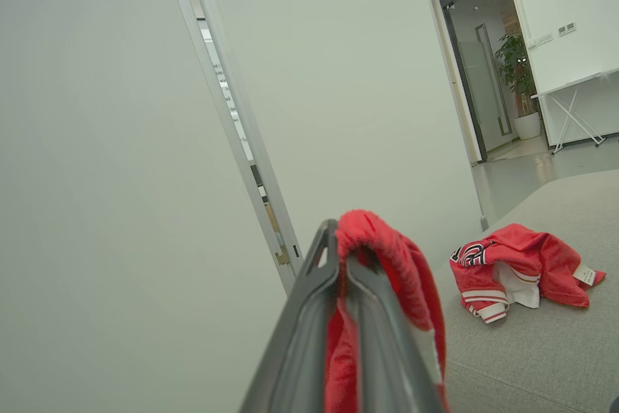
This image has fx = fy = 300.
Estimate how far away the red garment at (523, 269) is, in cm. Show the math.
True span ≈ 18.5 cm
Endpoints: (456, 280), (580, 260)
Apparent span = √((580 - 456)² + (280 - 260)²) = 126 px
Distance from the camera = focal length · true span / apparent span = 300 · 18.5 / 126 = 44.0 cm
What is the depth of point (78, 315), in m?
0.553
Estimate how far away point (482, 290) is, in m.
0.470
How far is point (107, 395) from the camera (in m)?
0.569
